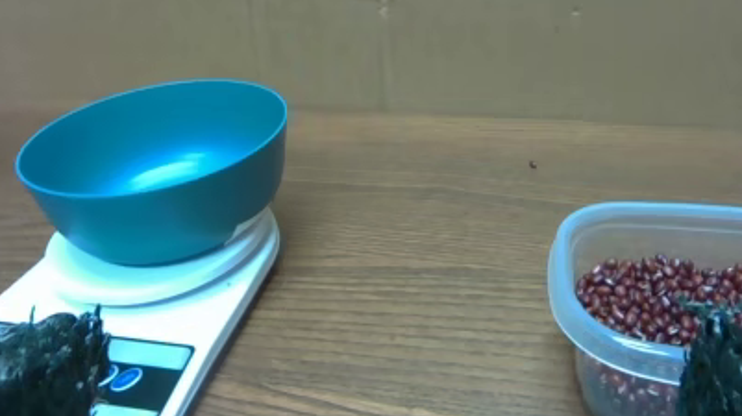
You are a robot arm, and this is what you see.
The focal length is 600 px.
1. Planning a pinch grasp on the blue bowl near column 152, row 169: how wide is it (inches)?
~5.4 in
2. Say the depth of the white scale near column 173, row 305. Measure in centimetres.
~35.0 cm
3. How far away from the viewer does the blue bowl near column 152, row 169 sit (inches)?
~17.8 in
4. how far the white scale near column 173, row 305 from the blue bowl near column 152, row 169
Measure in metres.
~0.136 m
